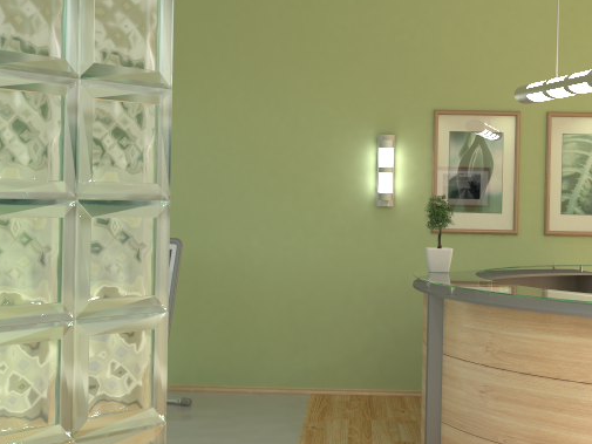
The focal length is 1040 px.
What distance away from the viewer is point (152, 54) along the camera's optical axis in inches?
72.7

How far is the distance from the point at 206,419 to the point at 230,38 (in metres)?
3.07

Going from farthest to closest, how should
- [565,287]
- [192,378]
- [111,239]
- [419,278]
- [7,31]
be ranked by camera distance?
[192,378]
[565,287]
[419,278]
[111,239]
[7,31]

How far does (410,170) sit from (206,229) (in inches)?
67.9

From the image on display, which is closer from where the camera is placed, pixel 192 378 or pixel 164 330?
pixel 164 330

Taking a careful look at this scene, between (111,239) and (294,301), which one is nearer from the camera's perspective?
(111,239)

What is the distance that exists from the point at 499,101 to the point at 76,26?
694 cm

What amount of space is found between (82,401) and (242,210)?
674cm

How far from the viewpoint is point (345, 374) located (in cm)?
846

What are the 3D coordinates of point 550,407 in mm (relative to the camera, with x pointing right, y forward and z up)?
(1268, 5154, -923)

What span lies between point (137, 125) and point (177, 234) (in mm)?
6728

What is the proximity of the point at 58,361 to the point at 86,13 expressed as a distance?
22.7 inches

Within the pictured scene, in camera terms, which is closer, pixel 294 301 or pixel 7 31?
pixel 7 31

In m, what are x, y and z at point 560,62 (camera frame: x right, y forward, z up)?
(2.14, 8.31, 1.29)

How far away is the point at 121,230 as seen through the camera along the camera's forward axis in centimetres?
181

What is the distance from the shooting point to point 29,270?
1.68m

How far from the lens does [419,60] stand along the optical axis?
8371 mm

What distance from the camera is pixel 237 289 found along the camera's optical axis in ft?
27.9

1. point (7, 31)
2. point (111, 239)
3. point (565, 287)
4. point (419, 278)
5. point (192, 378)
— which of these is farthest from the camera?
point (192, 378)

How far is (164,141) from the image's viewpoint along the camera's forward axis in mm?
1867

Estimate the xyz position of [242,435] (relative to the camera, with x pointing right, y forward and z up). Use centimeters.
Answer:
(-36, 699, -143)

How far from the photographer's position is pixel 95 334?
1771mm

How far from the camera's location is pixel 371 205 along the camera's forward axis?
8415mm
